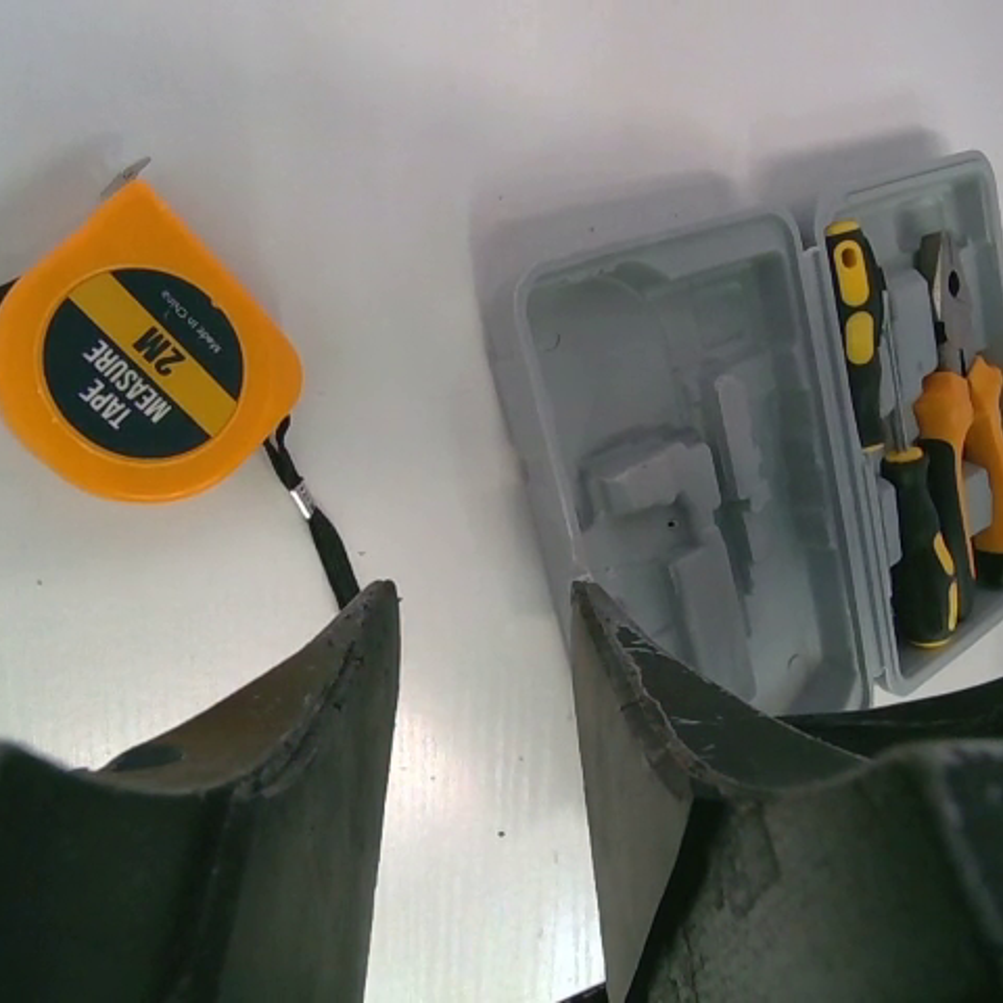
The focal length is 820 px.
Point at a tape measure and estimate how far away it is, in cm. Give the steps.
Position in the image: (143, 375)
Edges: (48, 256), (222, 477)
Size in pixels = sqrt((222 - 48)**2 + (477 - 256)**2) = 281 px
Actual size ~ 5.7 cm
Distance from the camera = focal length * actual size / size in pixels = 820 * 5.7 / 281 = 16.6 cm
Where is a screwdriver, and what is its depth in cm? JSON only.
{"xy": [922, 573], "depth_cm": 32.8}
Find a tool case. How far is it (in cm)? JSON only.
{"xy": [705, 481], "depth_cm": 27.1}
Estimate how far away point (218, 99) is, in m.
0.197
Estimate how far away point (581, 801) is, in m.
0.274
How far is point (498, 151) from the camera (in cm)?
23.8
